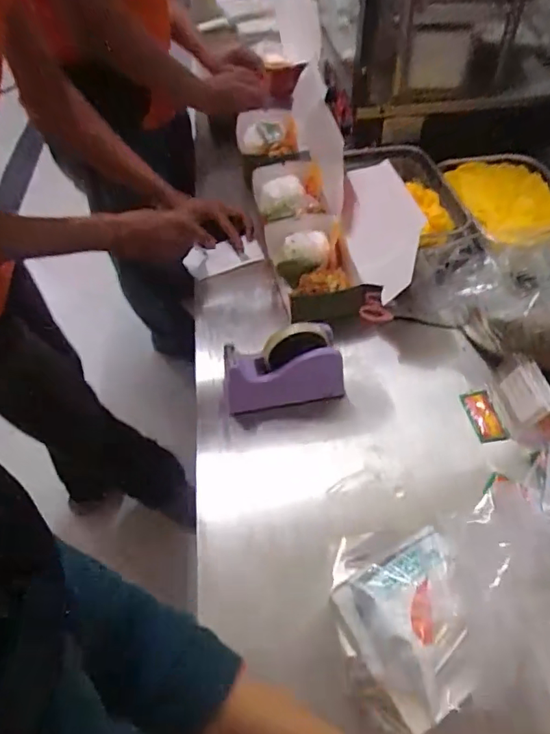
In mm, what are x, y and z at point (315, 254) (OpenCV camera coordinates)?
(67, -185, 826)

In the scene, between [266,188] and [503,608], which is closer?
[503,608]

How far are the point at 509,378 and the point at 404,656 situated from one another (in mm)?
404

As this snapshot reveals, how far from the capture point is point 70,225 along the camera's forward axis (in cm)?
75.2

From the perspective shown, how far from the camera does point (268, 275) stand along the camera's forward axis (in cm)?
84.3

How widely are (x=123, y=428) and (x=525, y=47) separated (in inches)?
46.11

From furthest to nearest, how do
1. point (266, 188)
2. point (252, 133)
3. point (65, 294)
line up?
point (65, 294) → point (252, 133) → point (266, 188)

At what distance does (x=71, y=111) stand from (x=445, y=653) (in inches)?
40.32

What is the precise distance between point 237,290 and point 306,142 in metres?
0.482

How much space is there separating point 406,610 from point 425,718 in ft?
0.230

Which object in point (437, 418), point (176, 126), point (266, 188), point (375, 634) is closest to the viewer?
point (375, 634)

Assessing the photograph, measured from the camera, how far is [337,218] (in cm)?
82.0

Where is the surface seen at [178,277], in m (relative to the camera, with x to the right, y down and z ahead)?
(-0.283, -0.264, 1.482)

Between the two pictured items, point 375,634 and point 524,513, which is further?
point 524,513

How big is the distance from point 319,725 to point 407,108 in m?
0.992

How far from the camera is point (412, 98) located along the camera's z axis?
3.227 feet

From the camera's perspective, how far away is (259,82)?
4.166ft

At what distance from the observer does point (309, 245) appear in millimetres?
835

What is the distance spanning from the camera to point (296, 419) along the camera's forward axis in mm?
685

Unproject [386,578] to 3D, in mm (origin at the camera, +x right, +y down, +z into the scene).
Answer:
(86, 162, 382)

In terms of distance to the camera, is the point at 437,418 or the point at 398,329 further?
the point at 398,329

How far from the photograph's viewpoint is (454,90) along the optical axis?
3.173ft

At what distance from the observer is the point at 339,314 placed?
2.585 ft
